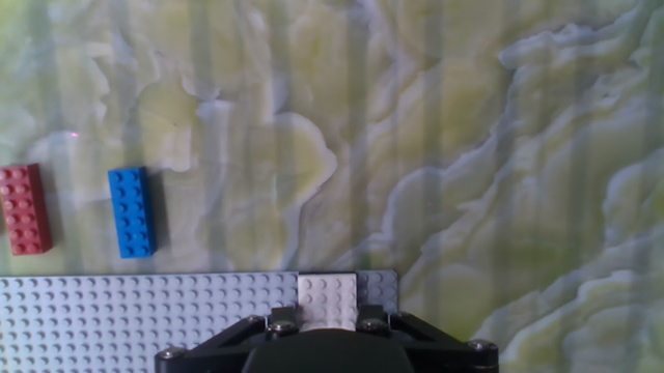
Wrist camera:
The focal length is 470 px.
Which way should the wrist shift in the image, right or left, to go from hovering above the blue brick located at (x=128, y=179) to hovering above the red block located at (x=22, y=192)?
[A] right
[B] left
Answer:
[B] left
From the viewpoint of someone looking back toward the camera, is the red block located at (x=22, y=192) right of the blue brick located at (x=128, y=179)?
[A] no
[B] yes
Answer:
[B] yes
